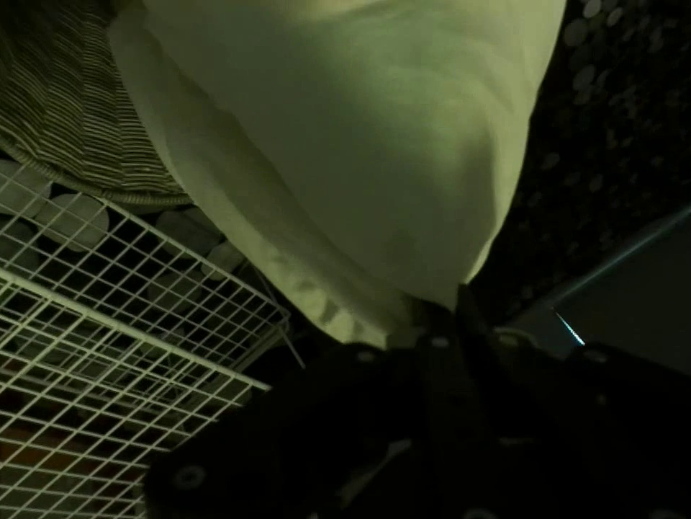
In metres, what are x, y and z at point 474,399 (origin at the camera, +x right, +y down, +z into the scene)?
(0.024, 0.026, 0.098)

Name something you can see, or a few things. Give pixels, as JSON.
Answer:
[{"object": "gathered cloth", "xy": [347, 145]}, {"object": "basket", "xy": [53, 108]}]

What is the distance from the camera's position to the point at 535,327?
1.426 m

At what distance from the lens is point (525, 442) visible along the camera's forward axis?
0.098 metres

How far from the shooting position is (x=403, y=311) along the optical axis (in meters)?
0.159

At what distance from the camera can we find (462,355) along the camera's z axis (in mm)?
125

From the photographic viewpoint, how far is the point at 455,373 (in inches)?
4.37

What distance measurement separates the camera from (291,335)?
2.573ft

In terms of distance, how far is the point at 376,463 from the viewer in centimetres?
12.2

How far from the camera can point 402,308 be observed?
0.522 ft
